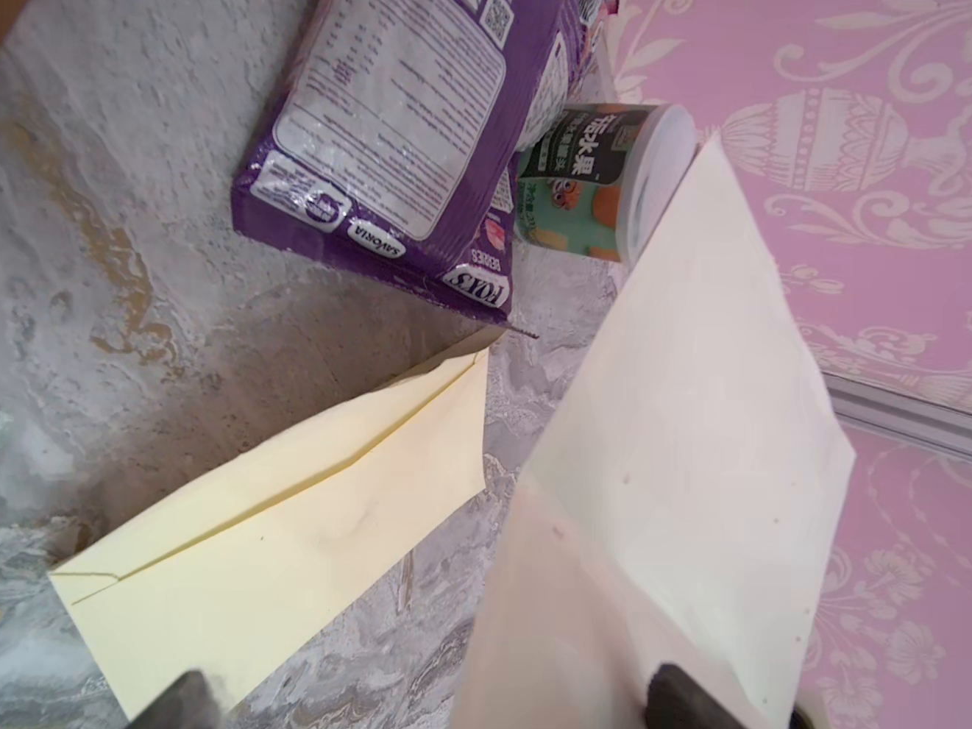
### What's the sideways correction so the jaws line up with the snack bag @ (x=402, y=129) (cm)? Roughly is fine. Say it as you would aloud.
left one centimetre

### Moving forward 6 centimetres along where it's aimed, does the hand stay short of the snack bag @ (x=402, y=129)? True or false?
true

### Which direction, up or down in its own view, must the hand go to point right at the snack bag @ (x=402, y=129)?
up

